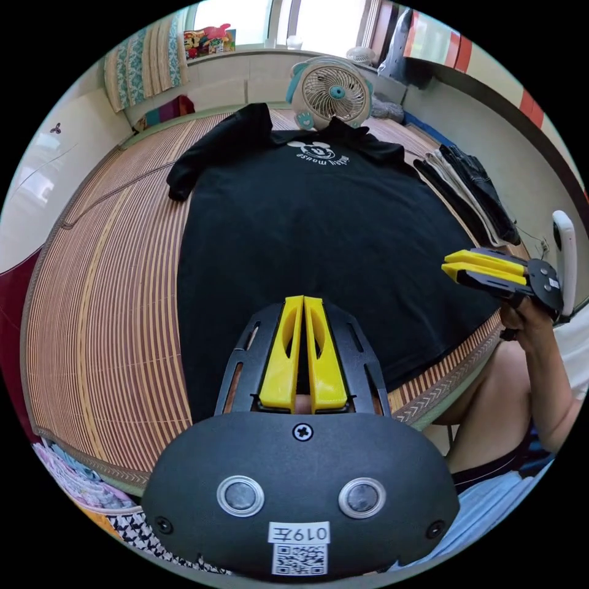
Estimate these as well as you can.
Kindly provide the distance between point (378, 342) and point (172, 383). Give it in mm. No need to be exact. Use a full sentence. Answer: The distance separating point (378, 342) and point (172, 383) is roughly 221 millimeters.
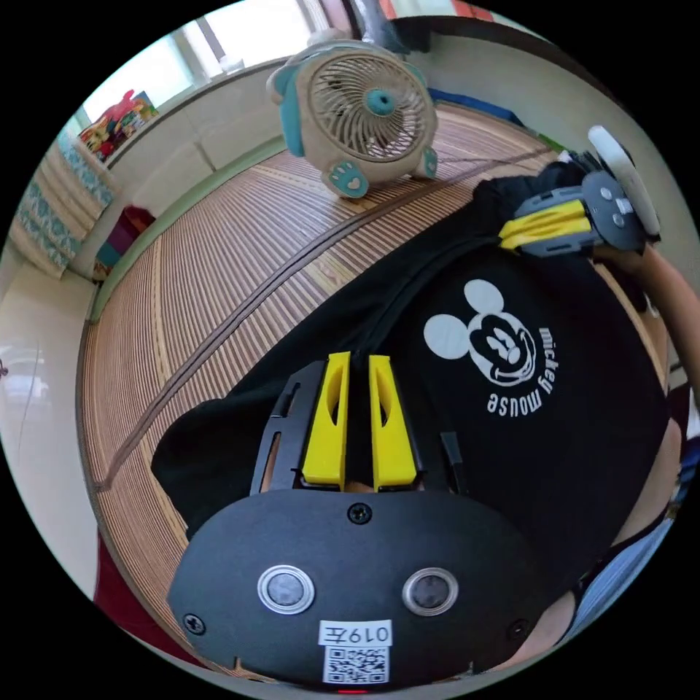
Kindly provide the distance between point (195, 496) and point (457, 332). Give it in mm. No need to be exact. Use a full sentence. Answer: The distance separating point (195, 496) and point (457, 332) is roughly 352 millimeters.
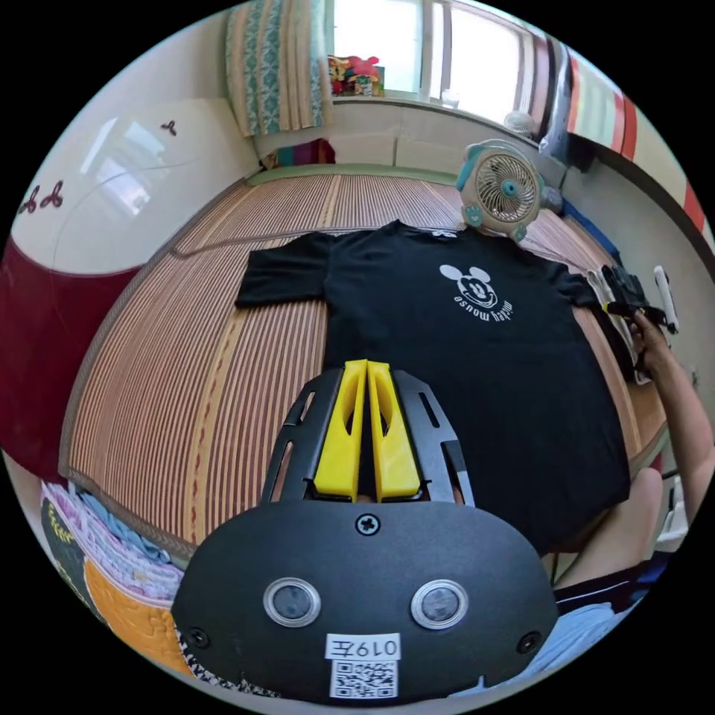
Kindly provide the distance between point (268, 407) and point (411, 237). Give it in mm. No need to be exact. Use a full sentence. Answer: The distance separating point (268, 407) and point (411, 237) is roughly 470 millimeters.
